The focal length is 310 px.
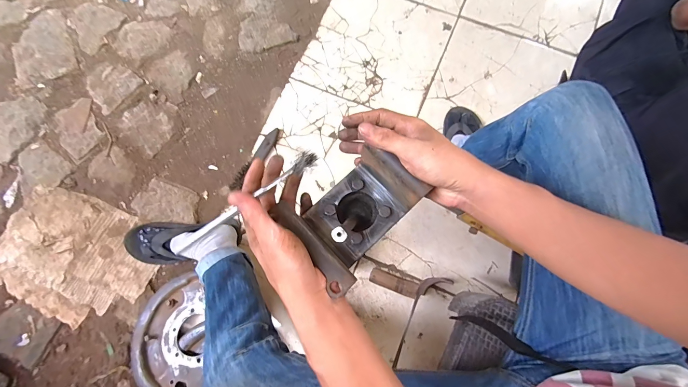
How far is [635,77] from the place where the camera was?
2.247 ft

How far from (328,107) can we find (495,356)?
0.736m

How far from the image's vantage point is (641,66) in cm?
68.1

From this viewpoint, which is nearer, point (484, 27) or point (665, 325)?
point (665, 325)

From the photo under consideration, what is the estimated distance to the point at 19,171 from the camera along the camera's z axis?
85.7cm

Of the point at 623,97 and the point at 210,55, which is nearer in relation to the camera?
the point at 623,97

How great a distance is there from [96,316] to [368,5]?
1.182 m

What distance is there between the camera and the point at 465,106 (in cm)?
91.1

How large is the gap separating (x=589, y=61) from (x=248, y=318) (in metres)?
0.939

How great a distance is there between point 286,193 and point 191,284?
0.604 metres

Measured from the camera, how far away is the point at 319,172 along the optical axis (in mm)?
871

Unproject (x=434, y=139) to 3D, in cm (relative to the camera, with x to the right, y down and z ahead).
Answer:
(8.8, -5.2, 29.5)

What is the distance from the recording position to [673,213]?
62.8cm

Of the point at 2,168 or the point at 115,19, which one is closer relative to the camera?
the point at 2,168

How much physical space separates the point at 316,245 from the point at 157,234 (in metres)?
0.617

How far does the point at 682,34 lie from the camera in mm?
685

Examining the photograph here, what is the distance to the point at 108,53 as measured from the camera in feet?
3.125

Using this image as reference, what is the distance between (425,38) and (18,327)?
1366 millimetres

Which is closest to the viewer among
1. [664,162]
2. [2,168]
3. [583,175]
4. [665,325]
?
[665,325]

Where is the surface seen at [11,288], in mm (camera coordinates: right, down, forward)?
(-846, 241, 777)

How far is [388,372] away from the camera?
0.291m

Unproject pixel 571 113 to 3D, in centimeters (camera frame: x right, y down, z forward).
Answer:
(27.6, -9.6, 37.0)

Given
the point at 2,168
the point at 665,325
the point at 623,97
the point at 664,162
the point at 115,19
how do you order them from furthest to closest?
the point at 115,19 > the point at 2,168 > the point at 623,97 > the point at 664,162 > the point at 665,325
